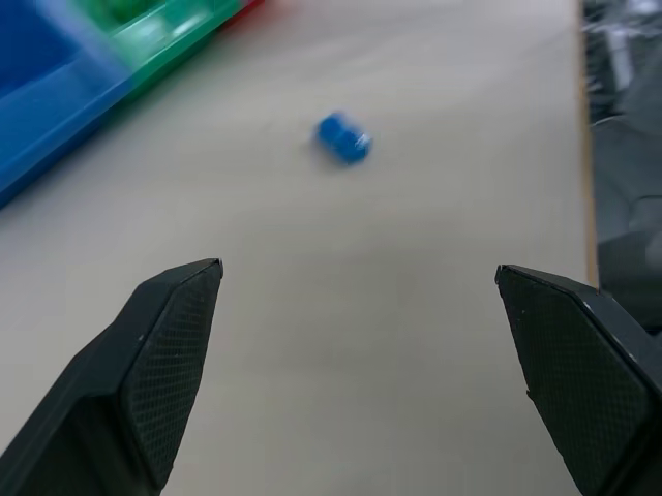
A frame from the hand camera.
Q: Give the pixel coordinates of the blue block.
A: (343,137)
